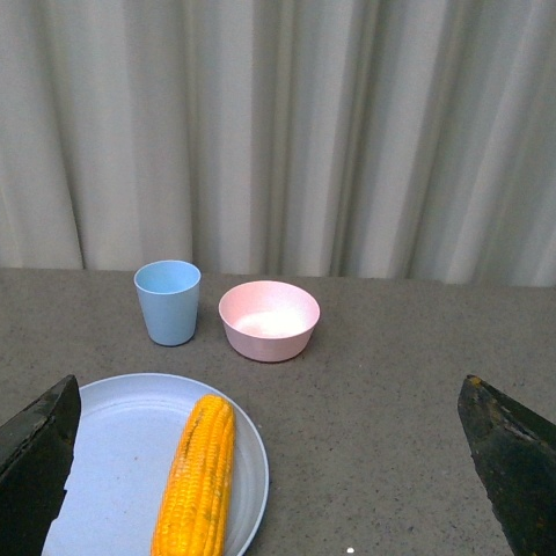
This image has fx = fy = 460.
In this image, how far are the gripper's fingertips from the corn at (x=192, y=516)? Report lengths in millimetres. Leave out the unit.
Answer:
257
